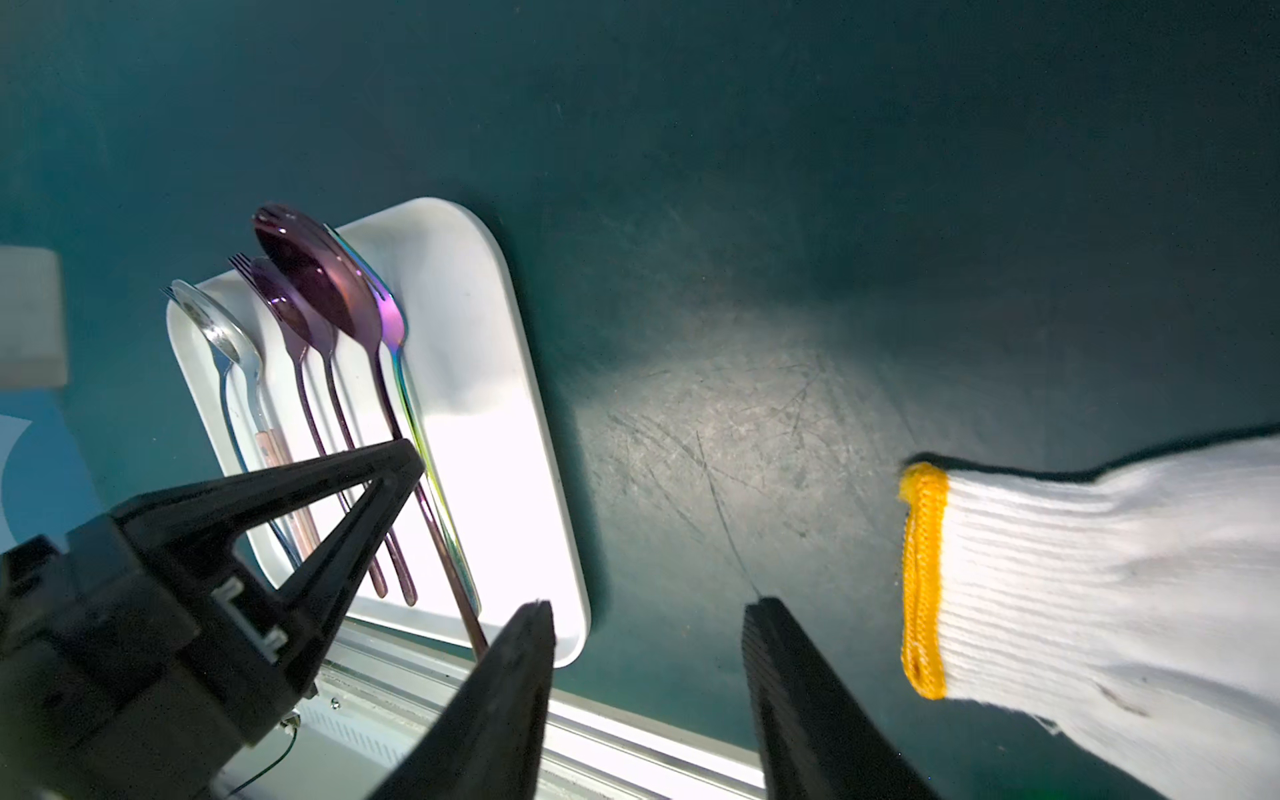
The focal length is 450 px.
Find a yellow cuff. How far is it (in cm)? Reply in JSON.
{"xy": [922, 490], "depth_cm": 14.3}
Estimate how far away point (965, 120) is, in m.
0.121
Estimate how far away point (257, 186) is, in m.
0.250
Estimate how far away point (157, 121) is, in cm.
27.3
